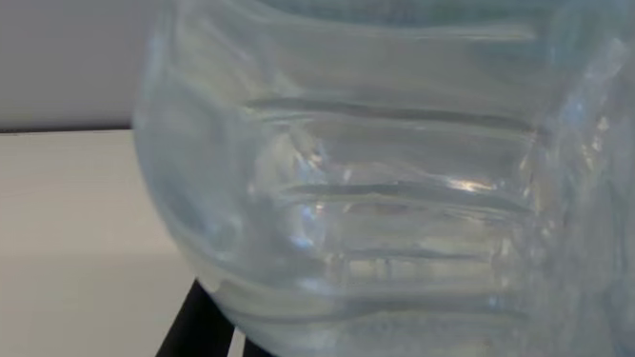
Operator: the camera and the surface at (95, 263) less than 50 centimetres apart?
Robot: Yes
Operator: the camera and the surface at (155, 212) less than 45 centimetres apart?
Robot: Yes
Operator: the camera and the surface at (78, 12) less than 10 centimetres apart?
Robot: No
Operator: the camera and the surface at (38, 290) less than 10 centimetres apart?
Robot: No
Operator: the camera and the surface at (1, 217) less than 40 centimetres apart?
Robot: Yes
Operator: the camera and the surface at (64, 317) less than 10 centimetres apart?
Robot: No
